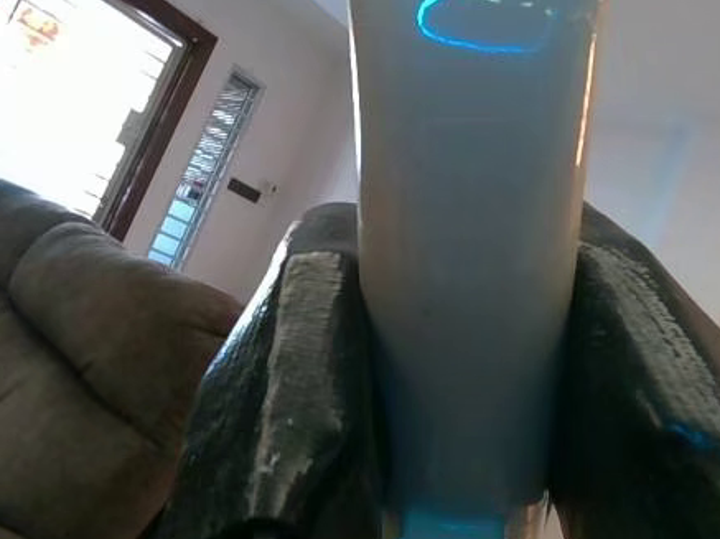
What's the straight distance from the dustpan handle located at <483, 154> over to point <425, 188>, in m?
0.006

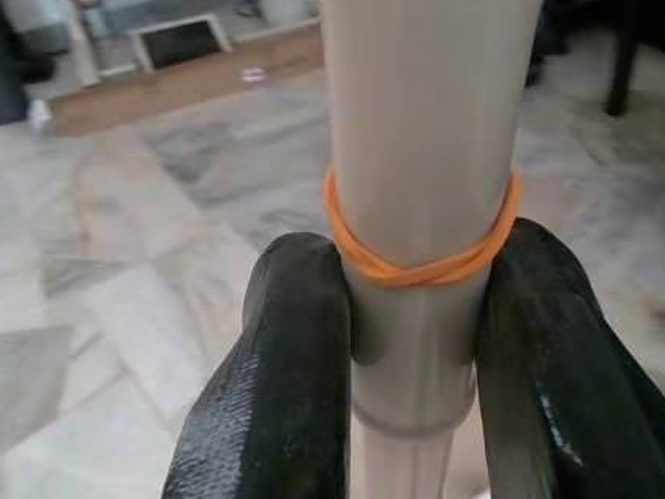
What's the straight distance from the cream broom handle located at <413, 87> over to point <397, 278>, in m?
0.024

